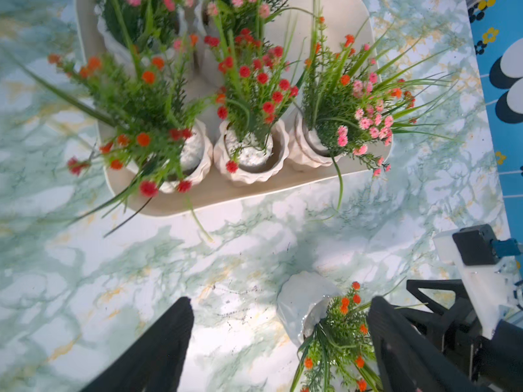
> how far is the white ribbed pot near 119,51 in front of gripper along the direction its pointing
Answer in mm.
Estimated 187 mm.
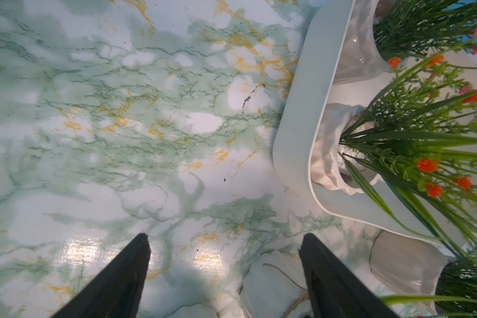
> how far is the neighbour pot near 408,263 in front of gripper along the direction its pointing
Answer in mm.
Estimated 119 mm.
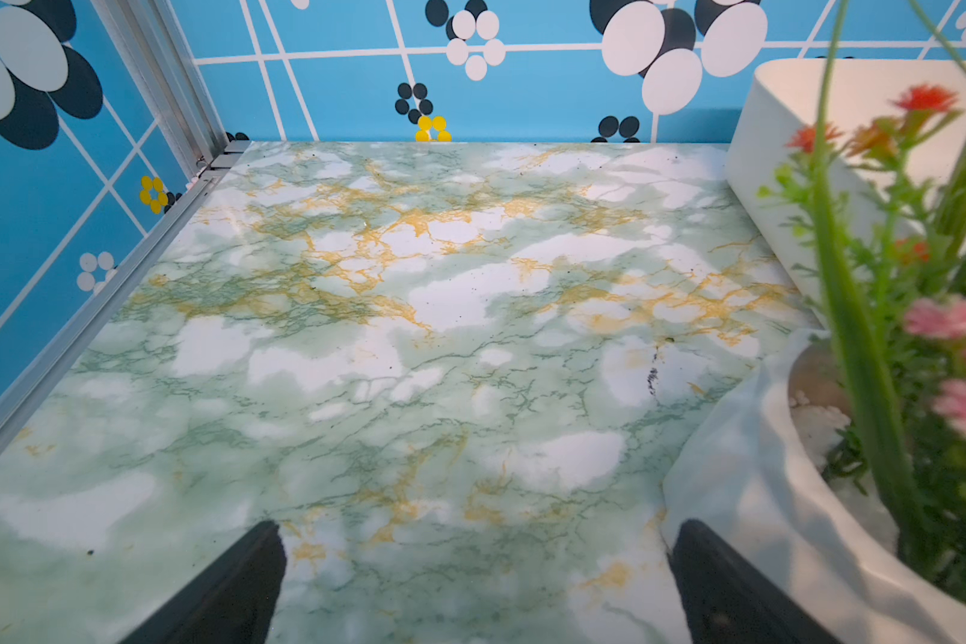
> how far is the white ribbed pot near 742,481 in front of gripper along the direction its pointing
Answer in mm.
Estimated 25 mm.
